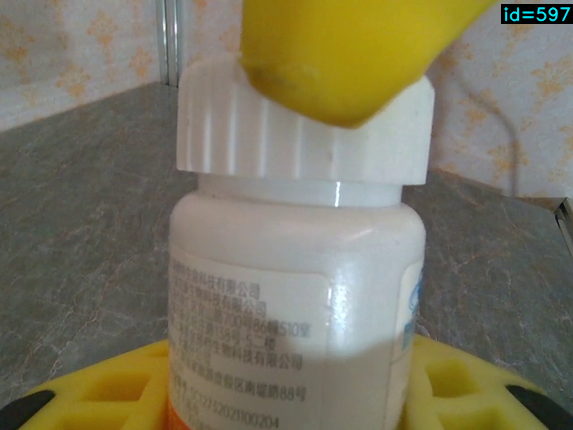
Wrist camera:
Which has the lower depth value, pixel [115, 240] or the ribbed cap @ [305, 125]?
The ribbed cap @ [305, 125] sits closer.
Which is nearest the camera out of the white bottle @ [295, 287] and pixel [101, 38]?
The white bottle @ [295, 287] is closest.
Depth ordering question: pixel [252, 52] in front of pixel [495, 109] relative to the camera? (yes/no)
yes
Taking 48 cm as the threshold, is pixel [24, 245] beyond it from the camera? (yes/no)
no
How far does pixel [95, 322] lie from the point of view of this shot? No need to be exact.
Somewhere near 26 cm.
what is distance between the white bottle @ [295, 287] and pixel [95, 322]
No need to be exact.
About 26 cm, straight-line.
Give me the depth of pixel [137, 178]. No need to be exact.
It's roughly 41 cm from the lens.
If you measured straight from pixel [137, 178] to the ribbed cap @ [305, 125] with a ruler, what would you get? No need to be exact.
approx 40 cm
